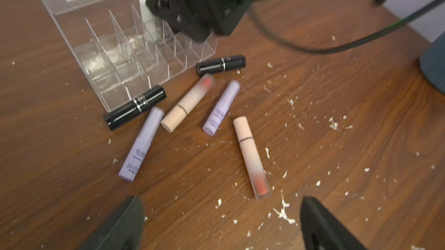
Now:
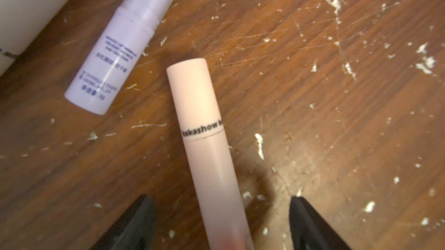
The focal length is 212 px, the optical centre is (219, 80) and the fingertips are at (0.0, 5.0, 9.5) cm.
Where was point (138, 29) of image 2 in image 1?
[225, 106]
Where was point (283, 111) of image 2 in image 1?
[275, 140]
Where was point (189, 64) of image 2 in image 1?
[241, 118]
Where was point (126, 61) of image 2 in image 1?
[222, 116]
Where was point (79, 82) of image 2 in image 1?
[209, 122]
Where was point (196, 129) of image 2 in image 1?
[244, 138]
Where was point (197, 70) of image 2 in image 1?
[244, 120]
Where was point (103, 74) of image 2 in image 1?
[216, 120]
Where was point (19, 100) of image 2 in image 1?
[184, 130]
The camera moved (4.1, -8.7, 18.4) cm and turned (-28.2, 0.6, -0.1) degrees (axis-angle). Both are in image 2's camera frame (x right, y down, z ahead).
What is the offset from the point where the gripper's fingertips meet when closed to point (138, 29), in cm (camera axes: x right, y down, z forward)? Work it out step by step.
In image 1: (225, 106)
Lens distortion: small
Without the rotation = (225, 106) rotated by (28.2, -0.6, 0.1) degrees = (223, -2)
Disparity in x = 223 - 138 = 85 px
Pixels from centre = 223 - 219 = 4 px
Depth = (focal length × move right - pixels from centre × move ahead) / disparity = (212 × 4.1 - 4 × 18.4) / 85 = (869.2 - 73.6) / 85 = 795.6 / 85 = 9.4 cm
Right of the camera ≈ -3.6 cm
Down from the camera ≈ -2.1 cm
From the fingertips = (right, down, depth) - fingertips = (-3.6, -2.1, 9.4) - (0.0, 5.0, 9.5) = (-3.6, -7.1, -0.1) cm
Between the fingers? no
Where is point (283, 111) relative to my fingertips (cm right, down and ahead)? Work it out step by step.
In image 1: (275, 140)
Lens distortion: small
Without the rotation = (275, 140) rotated by (28.2, -0.6, 0.1) degrees = (272, 33)
Disparity in y = 33 - 111 = -78 px
Pixels from centre = 33 - 80 = -47 px
Depth = (focal length × move down - pixels from centre × move ahead) / disparity = (212 × (-8.7) - (-47) × 18.4) / (-78) = (-1844.4 - (-864.8)) / (-78) = -979.6 / (-78) = 12.6 cm
Right of the camera = (x - centre x) × depth / focal length = (283 - 219) × 12.6 / 212 = 3.8 cm
Down from the camera = (y - centre y) × depth / focal length = (111 - 80) × 12.6 / 212 = 1.8 cm
From the fingertips = (right, down, depth) - fingertips = (3.8, 1.8, 12.6) - (0.0, 5.0, 9.5) = (3.8, -3.2, 3.1) cm
Between the fingers? no
